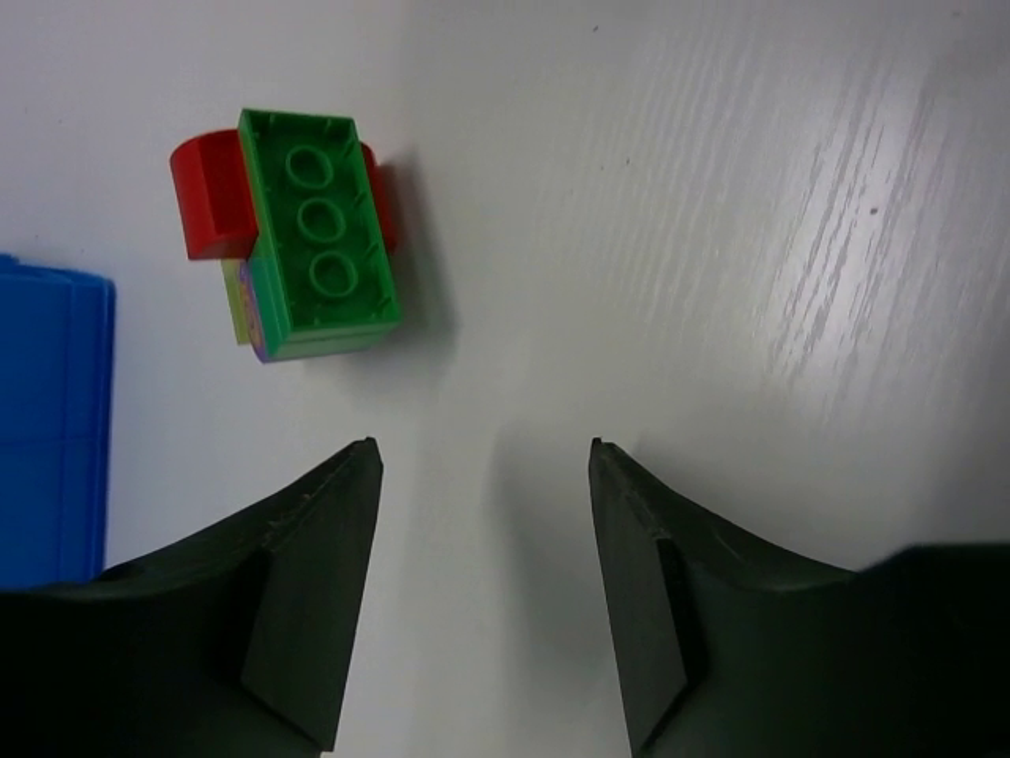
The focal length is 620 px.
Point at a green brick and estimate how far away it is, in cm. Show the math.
Location: (321, 275)
Edge pixels: (259, 238), (375, 213)
Span in the image = √((375 - 259)² + (238 - 213)²) = 119 px
True span ≈ 3.2 cm
Depth = focal length × true span / span in the image = 620 × 3.2 / 119 = 16.7 cm
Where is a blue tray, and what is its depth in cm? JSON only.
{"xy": [57, 315], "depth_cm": 30.6}
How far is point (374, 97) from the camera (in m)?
0.210
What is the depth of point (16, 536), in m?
0.308
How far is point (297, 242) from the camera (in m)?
0.165
